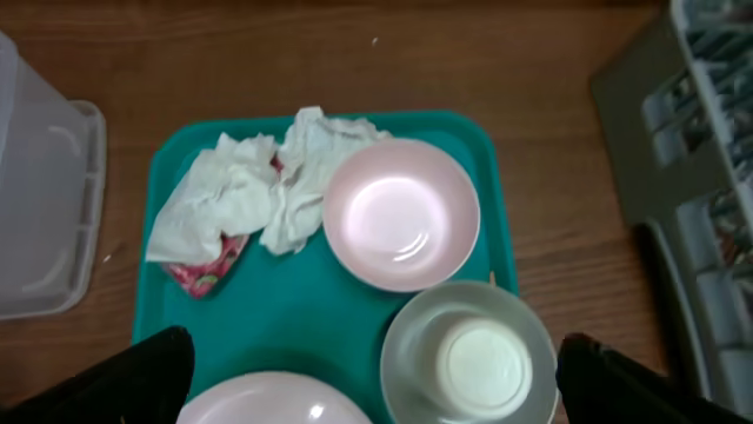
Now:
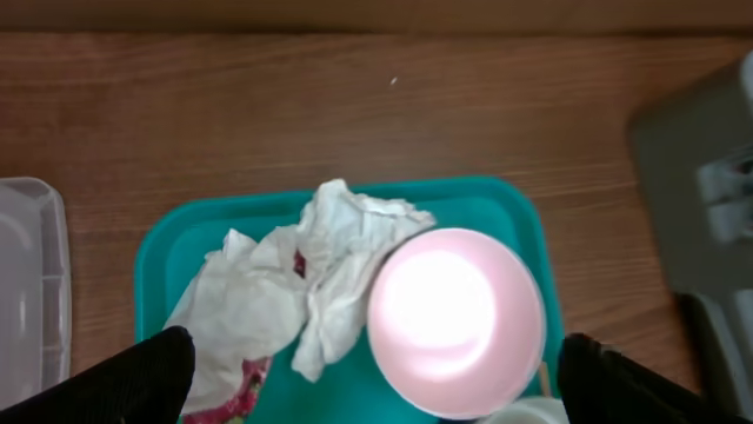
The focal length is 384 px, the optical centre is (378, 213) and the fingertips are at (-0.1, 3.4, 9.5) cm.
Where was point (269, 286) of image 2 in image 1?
[248, 177]
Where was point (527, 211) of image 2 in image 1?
[484, 141]
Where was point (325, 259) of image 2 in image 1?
[296, 163]
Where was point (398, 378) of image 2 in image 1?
[348, 258]
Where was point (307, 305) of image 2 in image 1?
[277, 195]
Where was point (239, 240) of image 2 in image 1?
[228, 142]
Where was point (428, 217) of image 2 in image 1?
[387, 136]
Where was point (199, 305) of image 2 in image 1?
[191, 187]
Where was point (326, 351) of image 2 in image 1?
[290, 234]
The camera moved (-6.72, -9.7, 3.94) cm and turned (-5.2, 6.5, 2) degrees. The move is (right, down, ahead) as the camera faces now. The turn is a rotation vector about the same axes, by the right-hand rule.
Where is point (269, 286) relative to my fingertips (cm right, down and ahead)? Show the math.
Match in image 1: (248, 177)
Lens distortion: small
Corrected for the turn = (248, 177) rotated by (5.2, -6.5, -2) degrees = (193, 144)
Shift in y = 144 - 286 = -142 px
Pixels from centre = 144 - 213 = -69 px
Depth = (focal length * move down - pixels from centre * move ahead) / shift = (384 * (-9.7) - (-69) * 3.94) / (-142) = (-3724.8 - (-271.86)) / (-142) = -3452.94 / (-142) = 24.3 cm
Right of the camera = (x - centre x) * depth / focal length = (269 - 378) * 24.3 / 384 = -6.9 cm
Down from the camera = (y - centre y) * depth / focal length = (286 - 213) * 24.3 / 384 = 4.6 cm
From the fingertips = (right, down, depth) - fingertips = (-6.9, 4.6, 24.3) - (-0.1, 3.4, 9.5) = (-6.8, 1.2, 14.8) cm
Would closing now pinch that exact spot? no
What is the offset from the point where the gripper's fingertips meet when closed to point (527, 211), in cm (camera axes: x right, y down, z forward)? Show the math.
Match in image 1: (484, 141)
Lens distortion: small
Corrected for the turn = (484, 141) rotated by (5.2, -6.5, -2) degrees = (437, 103)
Shift in y = 103 - 211 = -108 px
Pixels from centre = 103 - 213 = -110 px
Depth = (focal length * move down - pixels from centre * move ahead) / shift = (384 * (-9.7) - (-110) * 3.94) / (-108) = (-3724.8 - (-433.4)) / (-108) = -3291.4 / (-108) = 30.5 cm
Right of the camera = (x - centre x) * depth / focal length = (527 - 378) * 30.5 / 384 = 11.8 cm
Down from the camera = (y - centre y) * depth / focal length = (211 - 213) * 30.5 / 384 = -0.2 cm
From the fingertips = (right, down, depth) - fingertips = (11.8, -0.2, 30.5) - (-0.1, 3.4, 9.5) = (11.9, -3.6, 21.0) cm
Would closing now pinch that exact spot? no
